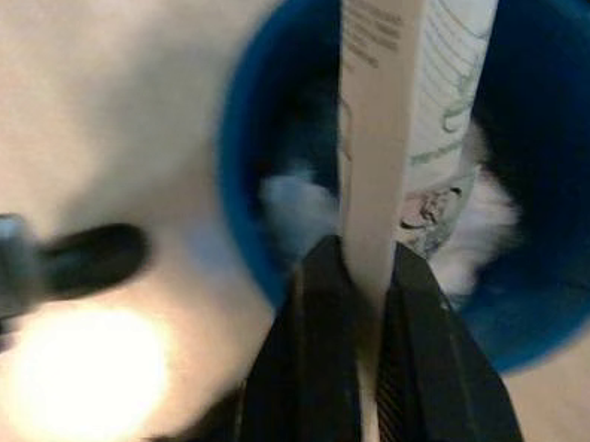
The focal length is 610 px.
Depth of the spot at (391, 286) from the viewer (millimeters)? 87 mm
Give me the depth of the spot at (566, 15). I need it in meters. 0.400 m
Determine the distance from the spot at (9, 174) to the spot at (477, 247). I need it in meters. 0.458 m
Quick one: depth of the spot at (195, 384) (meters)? 0.628 m
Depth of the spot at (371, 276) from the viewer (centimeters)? 8.5 cm
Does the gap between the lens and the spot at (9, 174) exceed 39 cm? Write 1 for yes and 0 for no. 1
